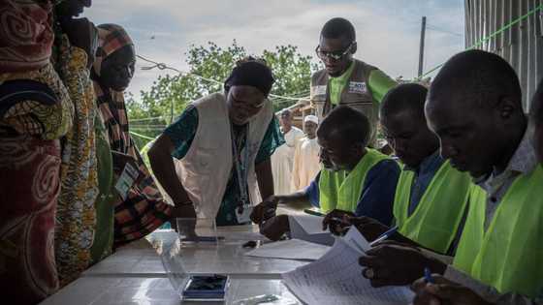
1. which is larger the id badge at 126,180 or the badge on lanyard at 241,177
The badge on lanyard
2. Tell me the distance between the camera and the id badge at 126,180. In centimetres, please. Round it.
332 centimeters
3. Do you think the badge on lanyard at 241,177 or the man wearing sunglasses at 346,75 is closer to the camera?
The badge on lanyard
